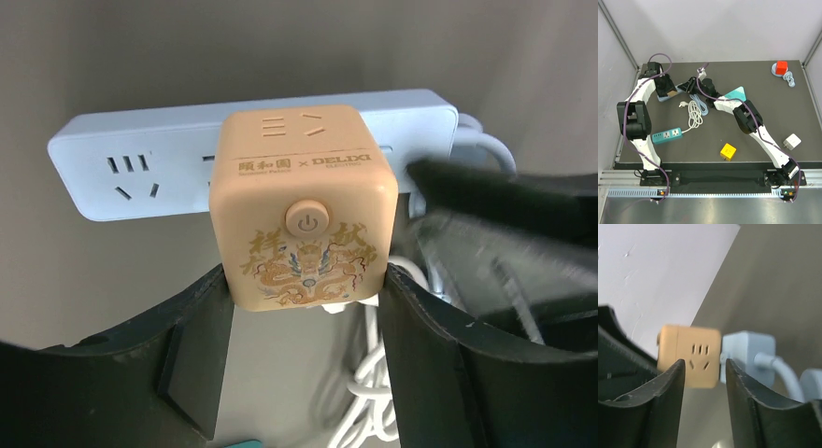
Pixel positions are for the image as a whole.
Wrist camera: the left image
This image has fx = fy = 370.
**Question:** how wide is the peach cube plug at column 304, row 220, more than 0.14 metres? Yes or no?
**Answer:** No.

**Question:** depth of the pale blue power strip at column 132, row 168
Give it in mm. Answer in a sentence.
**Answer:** The depth of the pale blue power strip at column 132, row 168 is 162 millimetres.

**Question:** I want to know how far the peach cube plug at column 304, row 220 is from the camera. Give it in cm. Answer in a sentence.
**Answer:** From where the picture was taken, the peach cube plug at column 304, row 220 is about 11.1 centimetres away.

